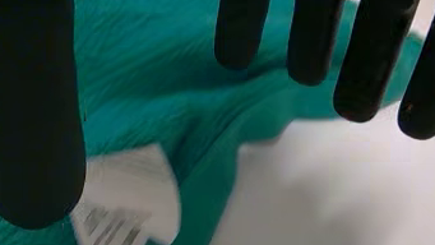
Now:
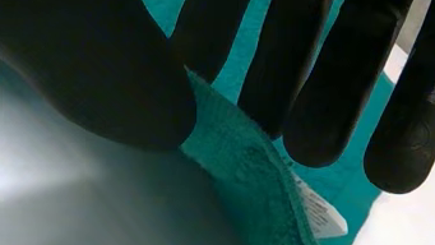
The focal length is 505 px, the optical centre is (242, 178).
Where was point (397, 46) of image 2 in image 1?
out of view
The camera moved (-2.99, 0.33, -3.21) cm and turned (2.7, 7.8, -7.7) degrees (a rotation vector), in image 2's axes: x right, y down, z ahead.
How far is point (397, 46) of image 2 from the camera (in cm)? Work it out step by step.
In image 1: out of view, so can't triangulate
Depth by eye ≈ 63.3 cm
